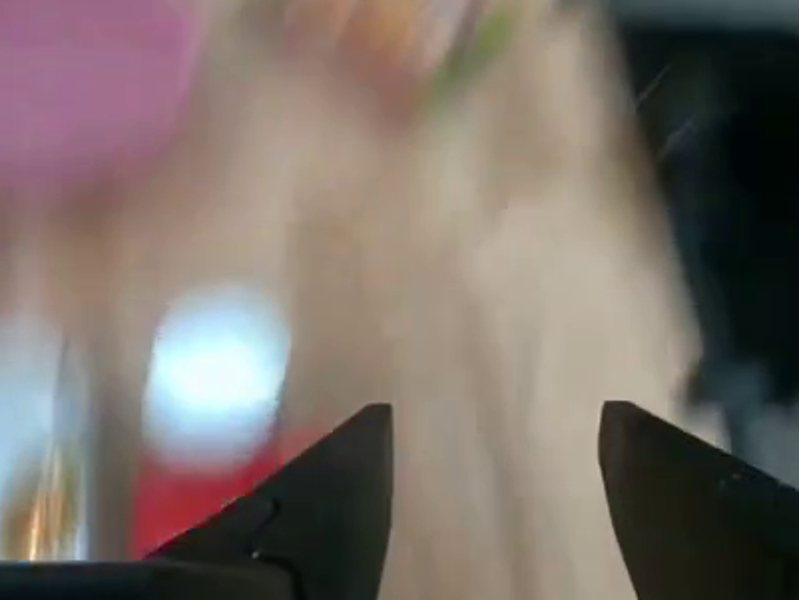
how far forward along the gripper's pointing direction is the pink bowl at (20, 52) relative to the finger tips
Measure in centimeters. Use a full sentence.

Counting only the direction the gripper points, the pink bowl at (20, 52) is ahead of the jaw tips by 26.0 cm.

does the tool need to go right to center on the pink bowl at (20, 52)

no

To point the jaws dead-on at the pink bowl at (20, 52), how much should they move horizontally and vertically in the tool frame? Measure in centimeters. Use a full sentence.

The in-plane displacement from the gripper axis to the pink bowl at (20, 52) amounts to 23.2 cm to the left and 7.2 cm up.

